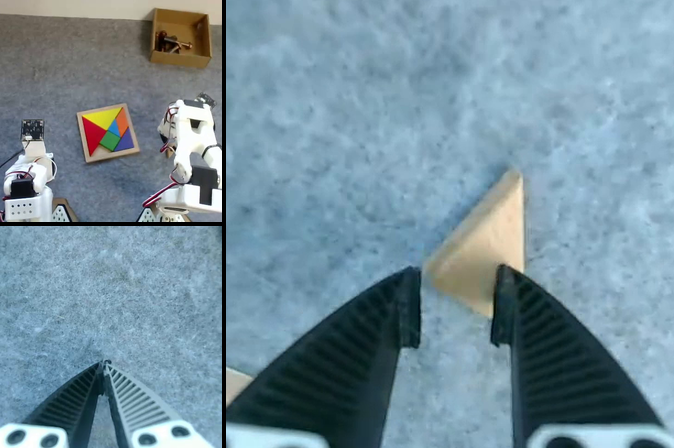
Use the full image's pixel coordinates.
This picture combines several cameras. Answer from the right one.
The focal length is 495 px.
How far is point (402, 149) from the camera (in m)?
0.114
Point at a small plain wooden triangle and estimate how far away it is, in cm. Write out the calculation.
Location: (487, 243)
Opposite edges: (452, 298), (524, 196)
Apparent span = sqrt((524 - 452)^2 + (298 - 196)^2) = 125 px
Physical span: about 3.1 cm
Depth = focal length * physical span / apparent span = 495 * 3.1 / 125 = 12.3 cm
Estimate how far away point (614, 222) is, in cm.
12.4
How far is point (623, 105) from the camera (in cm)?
11.0
